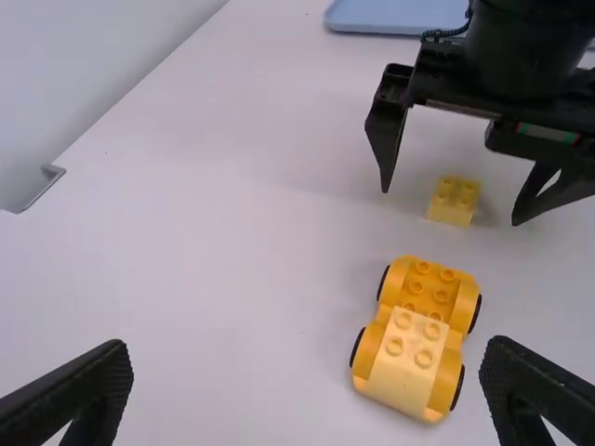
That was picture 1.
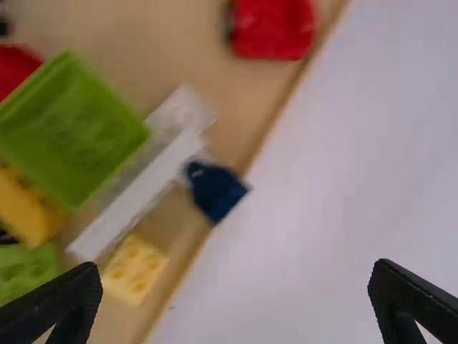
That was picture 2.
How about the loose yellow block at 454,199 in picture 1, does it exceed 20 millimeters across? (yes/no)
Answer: yes
